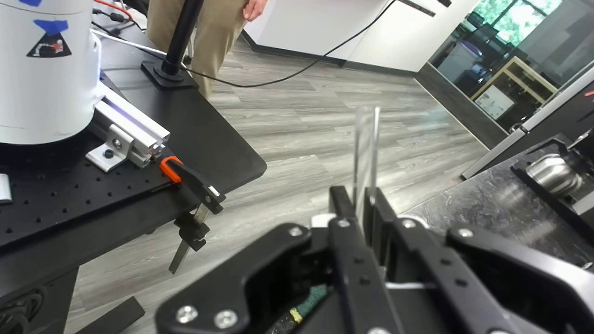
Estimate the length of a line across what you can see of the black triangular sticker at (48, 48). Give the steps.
True span: about 2.0 cm
Edges: (48, 35), (49, 57)
Span in the image = sqrt((49 - 48)^2 + (57 - 35)^2) = 22 px
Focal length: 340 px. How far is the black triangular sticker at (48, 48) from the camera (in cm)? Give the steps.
Depth = focal length * true span / span in the image = 340 * 2.0 / 22 = 30.9 cm
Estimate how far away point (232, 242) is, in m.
1.516
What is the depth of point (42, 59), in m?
0.316
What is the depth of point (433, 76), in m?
4.778
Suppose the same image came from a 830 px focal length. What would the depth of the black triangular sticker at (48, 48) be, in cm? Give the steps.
Depth = focal length * true span / span in the image = 830 * 2.0 / 22 = 75.5 cm
